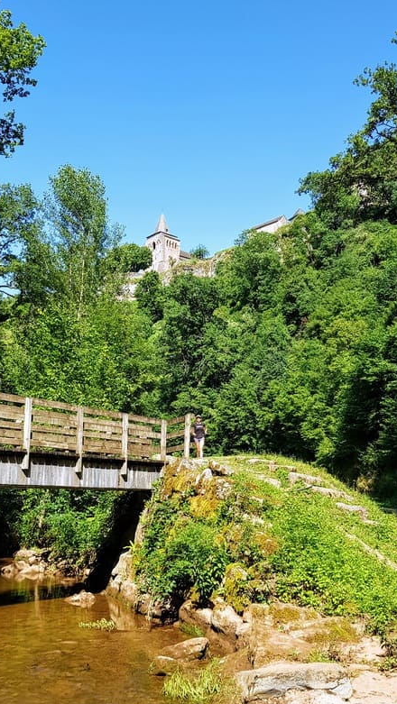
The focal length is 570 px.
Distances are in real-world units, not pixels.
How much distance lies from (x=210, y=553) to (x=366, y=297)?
38053 mm

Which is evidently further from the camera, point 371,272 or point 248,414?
point 371,272

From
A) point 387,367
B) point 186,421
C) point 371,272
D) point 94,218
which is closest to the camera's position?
point 186,421

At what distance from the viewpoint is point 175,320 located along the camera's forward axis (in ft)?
139

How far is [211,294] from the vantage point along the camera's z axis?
43.9 m

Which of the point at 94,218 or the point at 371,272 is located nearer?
the point at 94,218

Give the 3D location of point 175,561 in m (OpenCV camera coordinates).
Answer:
(-0.52, 4.74, 12.49)

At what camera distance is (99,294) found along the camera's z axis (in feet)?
116

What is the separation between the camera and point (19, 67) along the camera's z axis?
66.2 feet

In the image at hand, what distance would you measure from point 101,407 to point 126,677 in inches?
536

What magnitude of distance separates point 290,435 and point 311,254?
37.0 meters

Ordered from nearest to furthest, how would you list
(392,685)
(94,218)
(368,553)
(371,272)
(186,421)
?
(392,685) → (368,553) → (186,421) → (94,218) → (371,272)

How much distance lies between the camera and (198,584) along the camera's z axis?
11.7 metres

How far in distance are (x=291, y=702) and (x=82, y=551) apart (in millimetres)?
13720

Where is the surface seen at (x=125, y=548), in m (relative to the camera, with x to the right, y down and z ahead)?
(-2.18, 5.91, 16.57)

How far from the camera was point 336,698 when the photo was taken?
6.82m

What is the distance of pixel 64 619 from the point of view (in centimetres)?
1339

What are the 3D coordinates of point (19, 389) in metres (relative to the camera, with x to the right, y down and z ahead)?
(-8.03, 1.71, 25.12)

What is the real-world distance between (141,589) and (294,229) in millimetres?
66804

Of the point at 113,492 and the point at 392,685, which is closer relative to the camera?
the point at 392,685

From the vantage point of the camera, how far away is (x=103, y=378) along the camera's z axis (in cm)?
2439

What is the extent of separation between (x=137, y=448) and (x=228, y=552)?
5541 mm

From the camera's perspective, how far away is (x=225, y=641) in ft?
33.9
